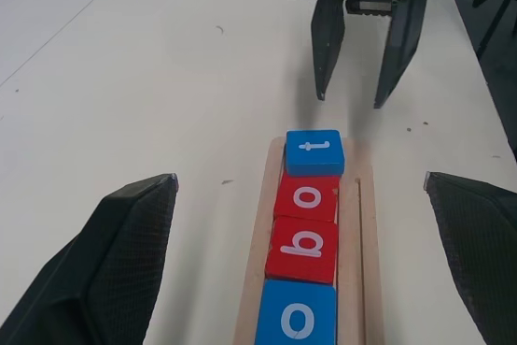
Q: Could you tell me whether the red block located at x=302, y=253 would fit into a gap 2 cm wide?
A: No
